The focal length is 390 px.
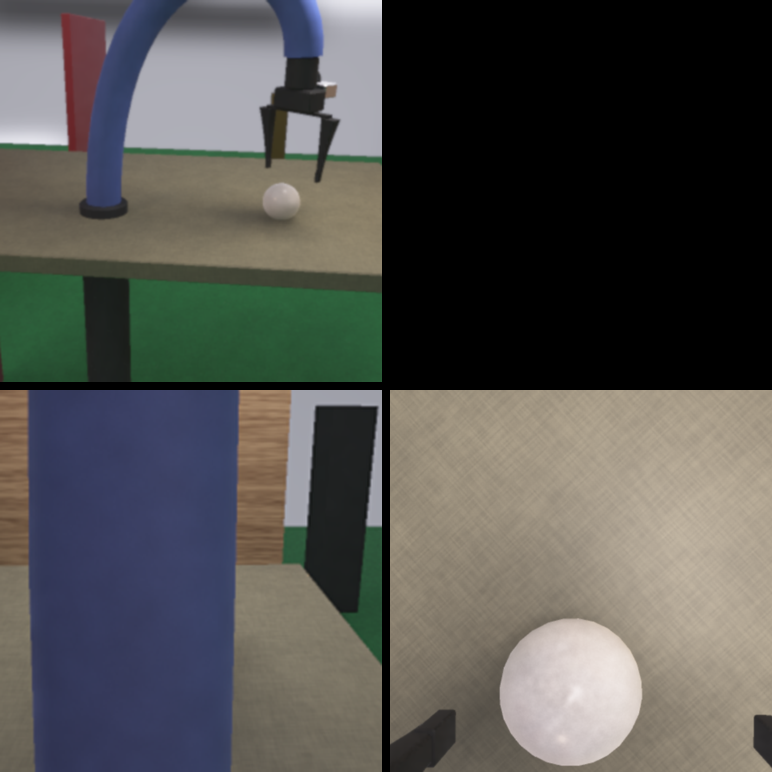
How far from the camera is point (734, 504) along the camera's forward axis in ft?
0.702

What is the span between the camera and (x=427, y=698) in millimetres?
227

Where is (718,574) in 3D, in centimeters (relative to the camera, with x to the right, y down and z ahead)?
(7.7, -0.4, 21.4)

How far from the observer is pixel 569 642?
0.541ft

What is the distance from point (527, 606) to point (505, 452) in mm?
89

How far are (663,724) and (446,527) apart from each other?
0.166 metres

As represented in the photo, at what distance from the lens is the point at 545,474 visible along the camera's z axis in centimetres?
22.3

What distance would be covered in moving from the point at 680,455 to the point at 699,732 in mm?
154

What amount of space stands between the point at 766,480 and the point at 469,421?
0.171 meters

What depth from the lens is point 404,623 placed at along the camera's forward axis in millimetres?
228

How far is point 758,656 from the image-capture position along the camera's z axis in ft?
0.695

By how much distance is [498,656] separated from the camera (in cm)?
22.4

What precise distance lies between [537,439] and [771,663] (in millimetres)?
181

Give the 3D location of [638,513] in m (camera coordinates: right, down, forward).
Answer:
(0.032, -0.038, 0.218)

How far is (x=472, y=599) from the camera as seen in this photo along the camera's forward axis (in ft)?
0.739

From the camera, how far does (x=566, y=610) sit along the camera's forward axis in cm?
22.1

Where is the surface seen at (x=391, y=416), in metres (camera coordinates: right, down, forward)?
(-0.111, -0.096, 0.231)
